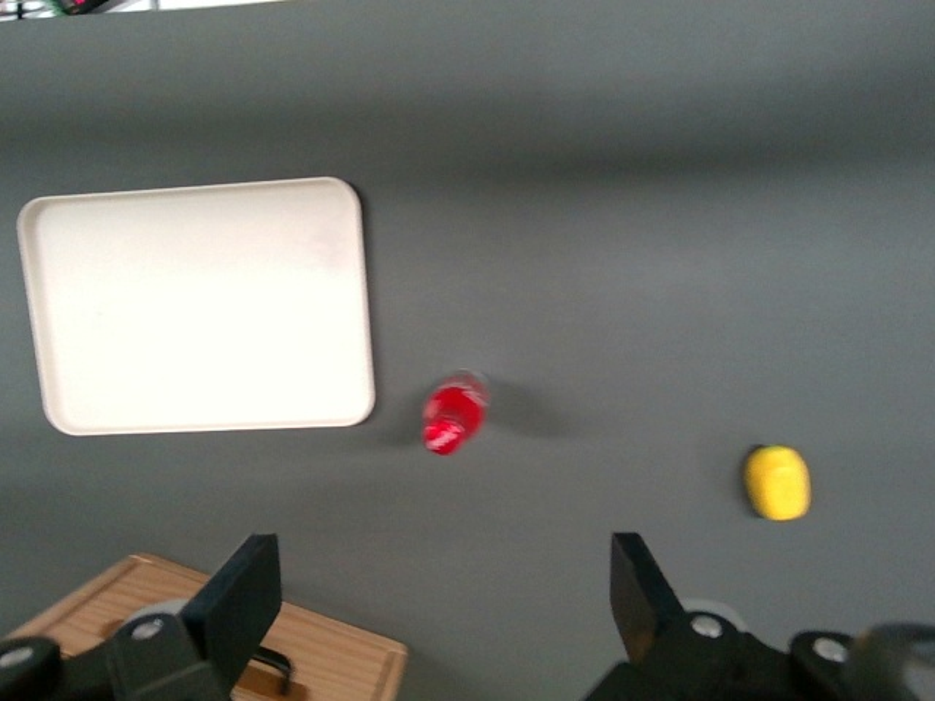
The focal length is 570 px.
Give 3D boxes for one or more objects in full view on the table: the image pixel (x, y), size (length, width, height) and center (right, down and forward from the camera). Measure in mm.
1. red bottle: [453, 414]; [49, 41, 182]; [-6, 46, 524] mm
2. yellow oval object: [777, 481]; [74, 56, 43]; [322, 135, 585] mm

